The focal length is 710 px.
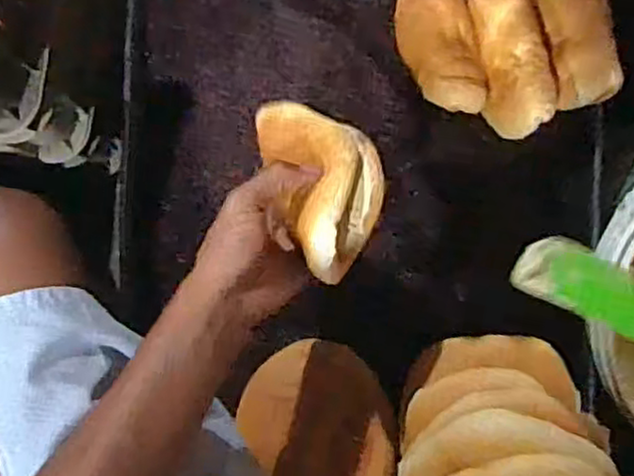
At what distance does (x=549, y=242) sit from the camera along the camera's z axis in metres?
0.465

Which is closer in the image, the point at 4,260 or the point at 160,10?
the point at 4,260

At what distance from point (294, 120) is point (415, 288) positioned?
0.235m

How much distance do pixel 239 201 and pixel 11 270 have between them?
0.176 m

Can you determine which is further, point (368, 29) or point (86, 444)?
point (368, 29)

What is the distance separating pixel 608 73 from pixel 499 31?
99 mm

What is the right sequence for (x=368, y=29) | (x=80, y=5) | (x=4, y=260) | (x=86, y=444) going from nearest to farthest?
(x=86, y=444) < (x=4, y=260) < (x=368, y=29) < (x=80, y=5)

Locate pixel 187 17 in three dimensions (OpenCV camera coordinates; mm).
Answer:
(-132, -221, 742)

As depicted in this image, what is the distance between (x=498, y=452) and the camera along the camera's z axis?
451mm

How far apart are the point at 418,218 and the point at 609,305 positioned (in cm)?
25.8

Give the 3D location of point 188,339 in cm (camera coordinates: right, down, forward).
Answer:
(-8.5, 6.7, 45.9)

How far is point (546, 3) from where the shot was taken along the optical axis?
66.3 cm

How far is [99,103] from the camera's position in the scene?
0.883 m

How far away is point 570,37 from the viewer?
2.099ft

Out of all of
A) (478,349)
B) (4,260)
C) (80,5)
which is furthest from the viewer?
(80,5)

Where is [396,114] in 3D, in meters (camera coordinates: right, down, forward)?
(0.075, -0.115, 0.688)

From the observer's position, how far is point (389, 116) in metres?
0.690

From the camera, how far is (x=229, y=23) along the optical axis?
73.3 cm

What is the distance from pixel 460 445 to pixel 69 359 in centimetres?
27.4

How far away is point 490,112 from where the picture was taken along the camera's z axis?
2.130 ft

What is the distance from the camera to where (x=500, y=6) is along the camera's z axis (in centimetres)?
65.0

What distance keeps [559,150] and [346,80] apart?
215mm
